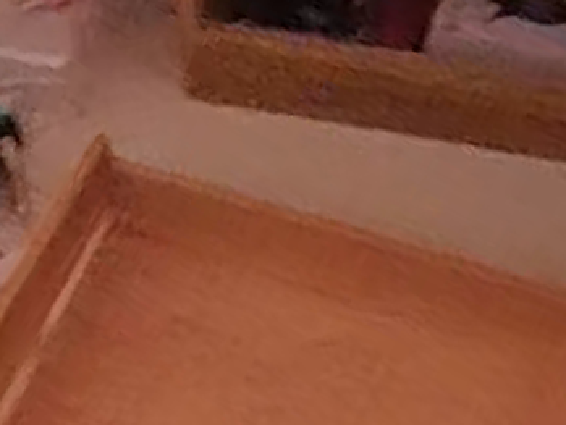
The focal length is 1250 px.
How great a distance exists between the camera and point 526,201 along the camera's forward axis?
3.372ft

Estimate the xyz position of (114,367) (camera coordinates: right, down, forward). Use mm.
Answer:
(-121, 111, 896)

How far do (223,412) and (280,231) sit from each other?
13.9 cm

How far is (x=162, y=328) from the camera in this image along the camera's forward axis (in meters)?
0.91

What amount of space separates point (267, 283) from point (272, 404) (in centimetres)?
9.0

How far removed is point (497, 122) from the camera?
3.097 ft

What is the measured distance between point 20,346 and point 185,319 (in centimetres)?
12.4

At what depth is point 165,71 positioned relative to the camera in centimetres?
96.3

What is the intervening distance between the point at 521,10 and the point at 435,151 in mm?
136

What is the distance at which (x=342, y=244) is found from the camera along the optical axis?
36.89 inches

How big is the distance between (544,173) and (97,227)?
1.212 feet

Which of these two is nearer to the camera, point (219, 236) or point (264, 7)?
point (219, 236)

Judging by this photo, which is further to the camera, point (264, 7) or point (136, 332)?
point (264, 7)

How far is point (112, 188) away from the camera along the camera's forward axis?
87.7 centimetres

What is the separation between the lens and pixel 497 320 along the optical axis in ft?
3.15

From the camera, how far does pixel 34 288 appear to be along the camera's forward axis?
85.9 cm

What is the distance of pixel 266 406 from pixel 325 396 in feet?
0.15

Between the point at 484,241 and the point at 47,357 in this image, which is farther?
the point at 484,241

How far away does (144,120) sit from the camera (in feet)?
3.19

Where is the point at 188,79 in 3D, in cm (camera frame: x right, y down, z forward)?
(-7.3, -10.3, 96.7)

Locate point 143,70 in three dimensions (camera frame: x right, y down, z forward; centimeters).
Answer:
(-10.8, -11.0, 95.9)
